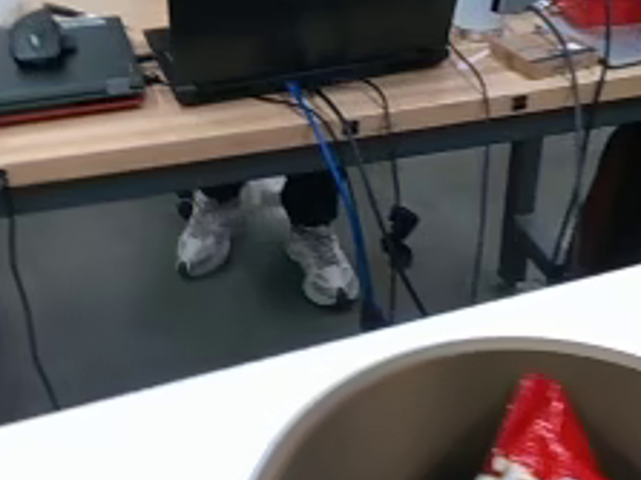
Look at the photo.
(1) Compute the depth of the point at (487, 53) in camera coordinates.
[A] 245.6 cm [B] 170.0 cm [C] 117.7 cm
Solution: [C] 117.7 cm
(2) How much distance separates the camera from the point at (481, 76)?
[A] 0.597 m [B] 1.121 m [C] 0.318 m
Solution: [B] 1.121 m
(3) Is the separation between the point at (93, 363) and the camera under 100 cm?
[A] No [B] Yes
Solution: [A] No
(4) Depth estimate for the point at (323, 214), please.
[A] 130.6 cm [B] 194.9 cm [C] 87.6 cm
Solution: [B] 194.9 cm
